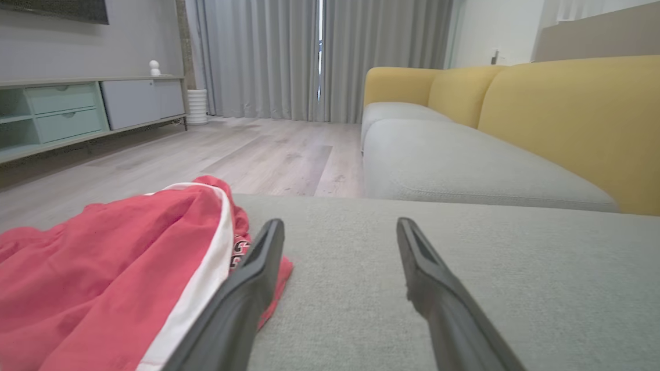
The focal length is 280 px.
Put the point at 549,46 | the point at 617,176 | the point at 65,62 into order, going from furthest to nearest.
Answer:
the point at 65,62 → the point at 549,46 → the point at 617,176

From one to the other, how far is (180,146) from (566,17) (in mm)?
2648

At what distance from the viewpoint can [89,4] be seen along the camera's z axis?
2.017 m

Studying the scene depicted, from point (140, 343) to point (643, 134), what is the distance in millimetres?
1010

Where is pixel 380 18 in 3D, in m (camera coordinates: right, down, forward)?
(0.576, -1.902, 3.318)

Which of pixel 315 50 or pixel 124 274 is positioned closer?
pixel 124 274

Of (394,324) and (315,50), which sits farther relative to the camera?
(315,50)

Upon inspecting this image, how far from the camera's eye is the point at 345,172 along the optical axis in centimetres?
181.8

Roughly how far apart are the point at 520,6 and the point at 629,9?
901 millimetres

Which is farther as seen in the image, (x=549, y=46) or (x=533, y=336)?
(x=549, y=46)

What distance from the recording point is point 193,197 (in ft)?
0.890

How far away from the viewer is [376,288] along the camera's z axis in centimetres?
25.6

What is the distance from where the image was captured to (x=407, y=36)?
132.02 inches

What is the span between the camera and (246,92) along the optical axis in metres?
3.729

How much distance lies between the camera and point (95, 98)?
183.0cm

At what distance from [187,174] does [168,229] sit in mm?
1614

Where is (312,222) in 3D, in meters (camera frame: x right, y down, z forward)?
(-0.023, 0.050, 0.383)

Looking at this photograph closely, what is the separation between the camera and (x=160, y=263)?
211mm

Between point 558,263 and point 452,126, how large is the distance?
1.232 meters

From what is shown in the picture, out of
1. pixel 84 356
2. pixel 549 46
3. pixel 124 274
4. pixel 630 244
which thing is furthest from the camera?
pixel 549 46

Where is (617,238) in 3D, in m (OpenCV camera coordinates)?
(0.385, 0.070, 0.349)

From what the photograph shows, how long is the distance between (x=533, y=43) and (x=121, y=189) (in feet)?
7.854

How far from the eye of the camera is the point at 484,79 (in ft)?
5.217
